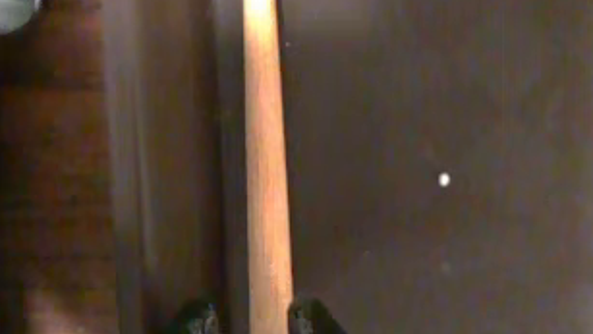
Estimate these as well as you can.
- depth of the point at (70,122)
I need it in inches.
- ~4.3 in
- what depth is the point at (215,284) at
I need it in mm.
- ~106 mm
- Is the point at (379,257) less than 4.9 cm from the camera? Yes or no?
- No
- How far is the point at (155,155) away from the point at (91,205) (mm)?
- ~16 mm
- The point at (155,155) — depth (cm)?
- ~10.5 cm
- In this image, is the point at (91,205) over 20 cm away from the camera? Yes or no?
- No
